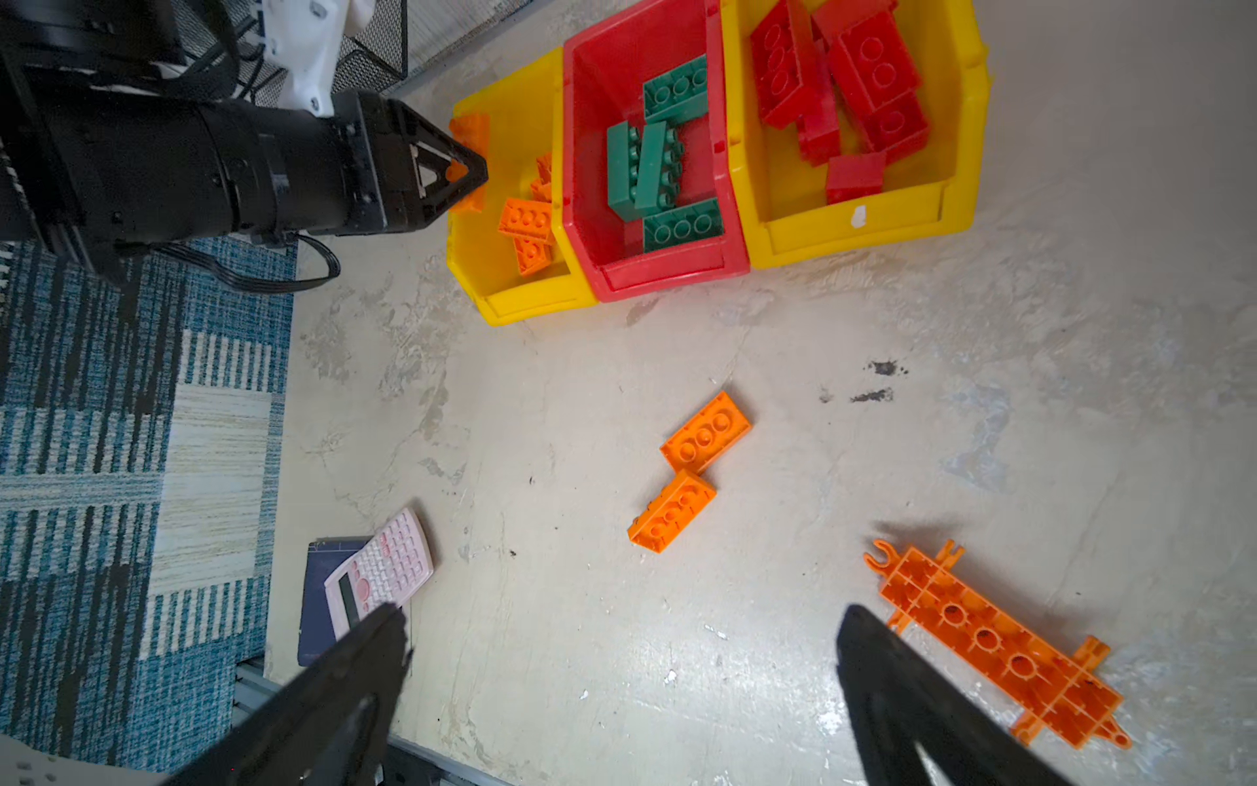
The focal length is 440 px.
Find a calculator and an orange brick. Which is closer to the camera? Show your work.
Calculator: at (386, 571), depth ≈ 45.5 cm
Orange brick: at (687, 495), depth ≈ 32.0 cm
Comparison: 32.0 < 45.5
Answer: orange brick
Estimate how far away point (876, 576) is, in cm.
27.0
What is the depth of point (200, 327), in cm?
61.5
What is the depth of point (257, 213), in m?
0.213
